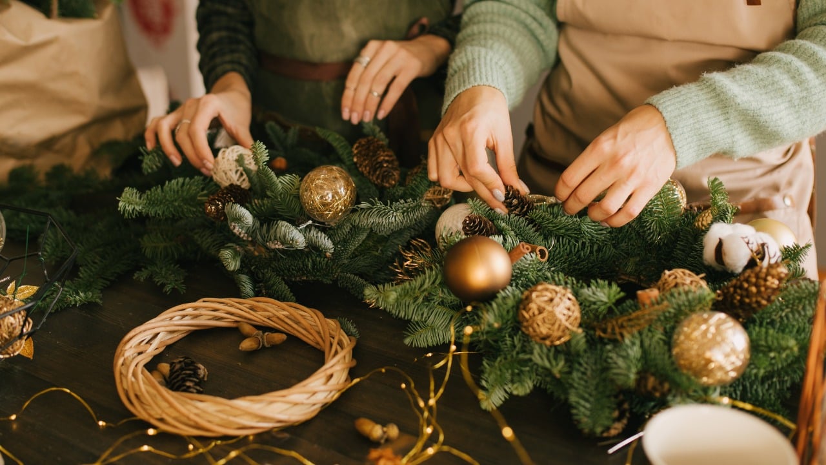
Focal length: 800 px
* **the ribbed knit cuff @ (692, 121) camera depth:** 84.1 centimetres
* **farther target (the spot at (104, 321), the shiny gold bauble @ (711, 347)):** the spot at (104, 321)
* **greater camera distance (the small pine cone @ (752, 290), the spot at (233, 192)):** the spot at (233, 192)
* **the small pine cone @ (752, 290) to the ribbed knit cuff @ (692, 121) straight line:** 21.0 centimetres
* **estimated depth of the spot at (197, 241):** 97.3 centimetres
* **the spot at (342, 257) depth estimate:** 91.5 centimetres
